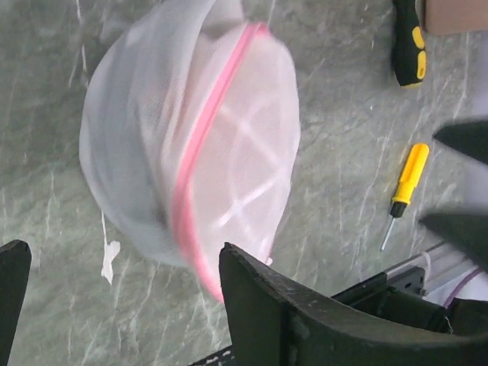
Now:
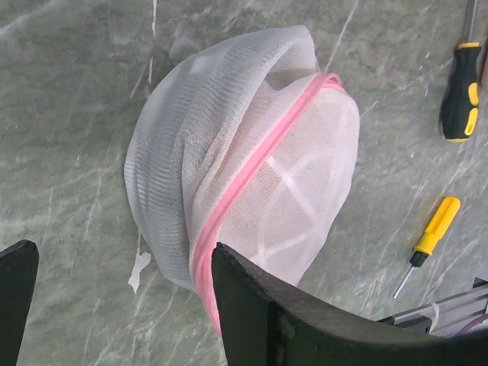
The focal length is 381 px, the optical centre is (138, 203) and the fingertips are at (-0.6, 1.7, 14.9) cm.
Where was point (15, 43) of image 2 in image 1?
out of view
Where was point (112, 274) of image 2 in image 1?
[83, 268]
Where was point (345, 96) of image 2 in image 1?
[278, 42]
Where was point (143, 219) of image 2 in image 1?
[109, 200]
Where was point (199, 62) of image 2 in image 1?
[133, 35]
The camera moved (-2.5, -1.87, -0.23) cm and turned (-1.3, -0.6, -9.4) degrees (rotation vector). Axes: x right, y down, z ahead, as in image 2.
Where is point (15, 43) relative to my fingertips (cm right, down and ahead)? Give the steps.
Match in image 1: out of view, so can't triangulate
Estimated depth: about 21.5 cm
Right of the camera = (x - centre x) * depth / focal length = (15 - 138) * 21.5 / 381 = -6.9 cm
Down from the camera = (y - centre y) * depth / focal length = (43 - 203) * 21.5 / 381 = -9.0 cm
Offset = (right, down, depth) - fingertips = (-6.9, -9.0, 21.5) - (-0.6, 1.7, 14.9) = (-6.3, -10.7, 6.6) cm
Would closing now pinch that exact spot? no
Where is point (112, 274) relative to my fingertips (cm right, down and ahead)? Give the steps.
Match in image 1: (83, 268)
Lens distortion: small
Corrected for the turn = (83, 268) rotated by (1.3, 0.6, 9.4) degrees = (78, 250)
Parallax in x = 78 - 112 = -34 px
Pixels from centre = 78 - 138 = -60 px
Depth = (focal length * move right - pixels from centre * move ahead) / parallax = (381 * (-2.5) - (-60) * (-0.23)) / (-34) = (-952.5 - 13.8) / (-34) = -966.3 / (-34) = 28.4 cm
Right of the camera = (x - centre x) * depth / focal length = (112 - 138) * 28.4 / 381 = -1.9 cm
Down from the camera = (y - centre y) * depth / focal length = (274 - 203) * 28.4 / 381 = 5.3 cm
Offset = (right, down, depth) - fingertips = (-1.9, 5.3, 28.4) - (-0.6, 1.7, 14.9) = (-1.3, 3.6, 13.5) cm
Would closing now pinch that exact spot? no
